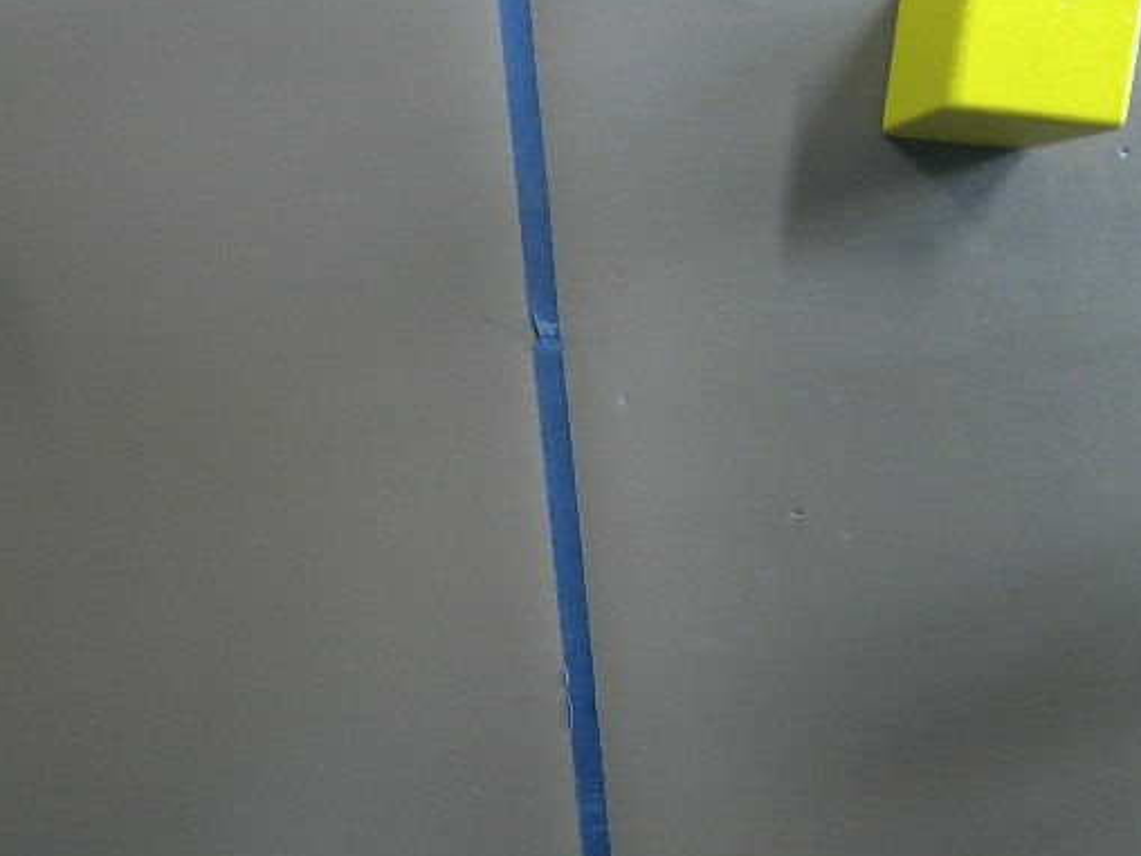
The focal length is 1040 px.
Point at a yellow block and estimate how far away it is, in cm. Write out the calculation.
Pixel: (1016, 43)
Edge pixels: (896, 27), (1135, 54)
Size in pixels = sqrt((1135 - 896)^2 + (54 - 27)^2) = 241 px
True size ≈ 6.5 cm
Depth = focal length * true size / size in pixels = 1040 * 6.5 / 241 = 28.0 cm
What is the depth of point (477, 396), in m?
0.342
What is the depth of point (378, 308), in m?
0.339
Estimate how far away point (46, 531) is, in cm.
34.9
